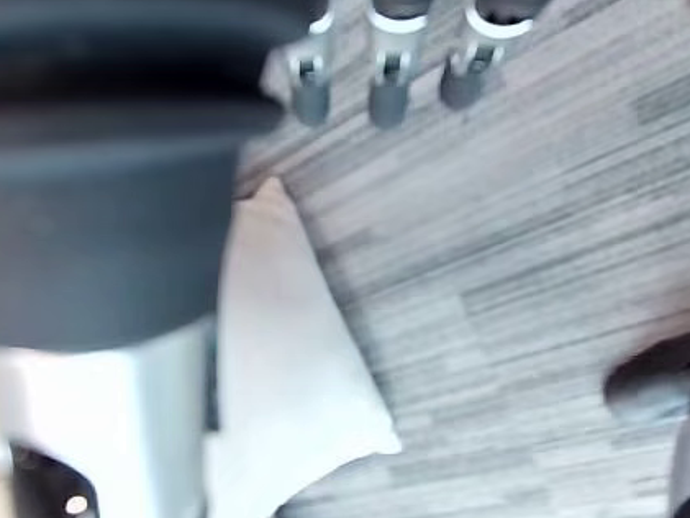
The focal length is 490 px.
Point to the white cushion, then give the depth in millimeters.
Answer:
(282, 364), 591 millimeters

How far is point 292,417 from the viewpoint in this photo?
57.6cm

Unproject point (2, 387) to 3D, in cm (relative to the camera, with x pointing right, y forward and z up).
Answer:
(-5.5, 7.7, -2.1)

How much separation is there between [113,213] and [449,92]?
5.30 inches

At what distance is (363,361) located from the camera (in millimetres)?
686

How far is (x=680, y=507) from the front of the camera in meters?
0.369

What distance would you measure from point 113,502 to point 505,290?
0.573 meters

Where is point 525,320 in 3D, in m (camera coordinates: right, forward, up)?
(0.213, 0.610, -0.072)

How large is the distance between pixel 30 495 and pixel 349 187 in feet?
1.910

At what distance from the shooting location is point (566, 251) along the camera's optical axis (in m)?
0.579

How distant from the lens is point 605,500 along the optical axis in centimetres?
61.8

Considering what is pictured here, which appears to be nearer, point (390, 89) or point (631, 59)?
point (390, 89)

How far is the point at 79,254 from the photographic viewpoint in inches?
2.36

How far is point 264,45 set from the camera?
60 millimetres

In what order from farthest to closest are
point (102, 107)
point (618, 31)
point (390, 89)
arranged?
1. point (618, 31)
2. point (390, 89)
3. point (102, 107)

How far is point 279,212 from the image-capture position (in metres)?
0.678

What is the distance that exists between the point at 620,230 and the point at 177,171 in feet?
1.926
